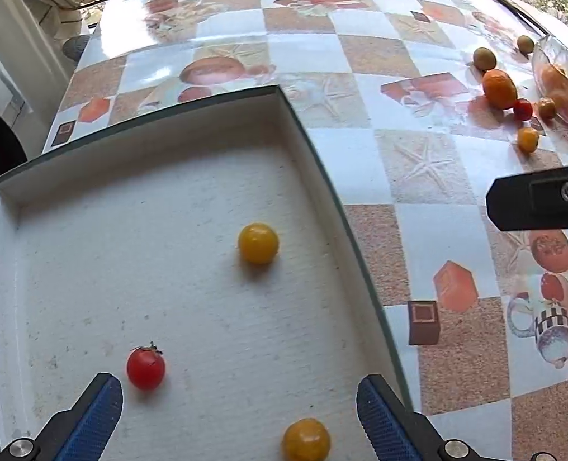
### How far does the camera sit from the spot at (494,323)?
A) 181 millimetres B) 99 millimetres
A) 181 millimetres

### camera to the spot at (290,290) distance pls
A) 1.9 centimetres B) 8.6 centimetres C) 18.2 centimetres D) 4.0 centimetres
C) 18.2 centimetres

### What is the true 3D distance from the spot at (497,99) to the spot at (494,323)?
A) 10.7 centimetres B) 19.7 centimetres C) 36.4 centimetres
B) 19.7 centimetres

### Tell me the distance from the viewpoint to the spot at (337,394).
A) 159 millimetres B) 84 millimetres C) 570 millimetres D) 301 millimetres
A) 159 millimetres

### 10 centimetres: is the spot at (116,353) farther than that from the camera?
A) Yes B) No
A) Yes

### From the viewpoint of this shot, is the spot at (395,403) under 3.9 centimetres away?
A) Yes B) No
B) No

